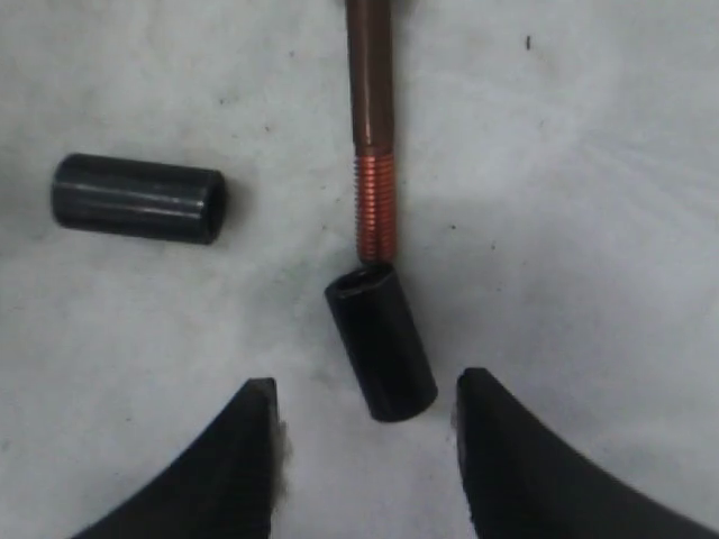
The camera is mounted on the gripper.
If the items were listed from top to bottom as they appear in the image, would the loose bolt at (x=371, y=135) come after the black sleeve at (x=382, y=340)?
no
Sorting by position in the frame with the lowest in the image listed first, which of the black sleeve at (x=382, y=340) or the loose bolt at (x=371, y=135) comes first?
the black sleeve
